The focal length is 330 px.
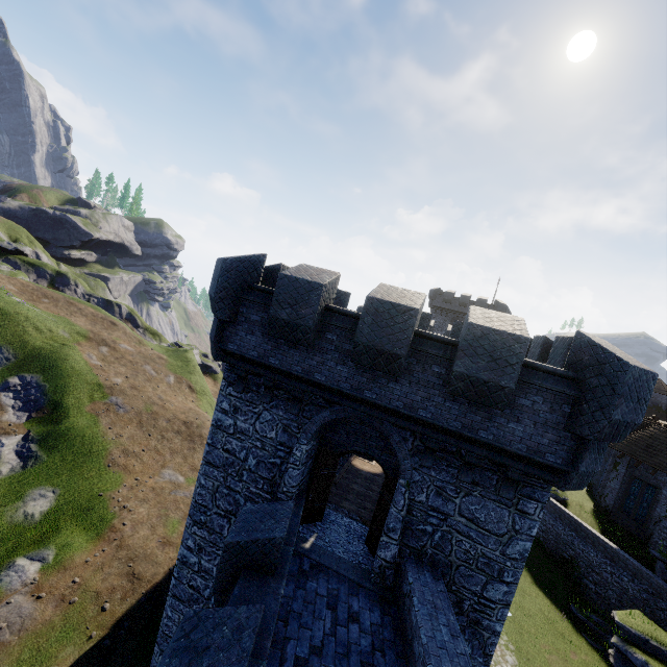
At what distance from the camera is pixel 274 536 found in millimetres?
7207

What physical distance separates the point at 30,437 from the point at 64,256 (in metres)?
54.5

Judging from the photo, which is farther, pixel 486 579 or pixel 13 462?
pixel 13 462

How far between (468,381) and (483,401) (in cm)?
60

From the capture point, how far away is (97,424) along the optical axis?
27984 millimetres

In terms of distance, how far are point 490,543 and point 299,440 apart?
18.6ft

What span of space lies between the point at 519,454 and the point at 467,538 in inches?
108

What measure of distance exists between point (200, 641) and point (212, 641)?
0.18m

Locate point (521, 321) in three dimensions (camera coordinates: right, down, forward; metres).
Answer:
(4.66, -0.30, 8.26)

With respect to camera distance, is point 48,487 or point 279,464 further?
point 48,487

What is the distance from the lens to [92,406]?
97.5 ft

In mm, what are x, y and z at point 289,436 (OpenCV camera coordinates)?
(-1357, 3145, 10219)

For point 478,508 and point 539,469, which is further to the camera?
point 478,508

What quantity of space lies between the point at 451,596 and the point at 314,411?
238 inches

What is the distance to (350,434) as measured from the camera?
35.6 ft

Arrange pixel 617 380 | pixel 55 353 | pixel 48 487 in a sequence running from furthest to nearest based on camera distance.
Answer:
pixel 55 353, pixel 48 487, pixel 617 380

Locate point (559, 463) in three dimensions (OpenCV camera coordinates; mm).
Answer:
(5185, 2982, 7664)

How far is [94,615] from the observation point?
15.8m

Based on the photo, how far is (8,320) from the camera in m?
32.7

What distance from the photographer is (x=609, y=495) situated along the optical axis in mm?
29562

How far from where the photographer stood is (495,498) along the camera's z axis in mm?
8500

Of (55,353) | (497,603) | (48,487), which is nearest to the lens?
(497,603)

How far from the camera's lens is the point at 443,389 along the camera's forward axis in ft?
27.6
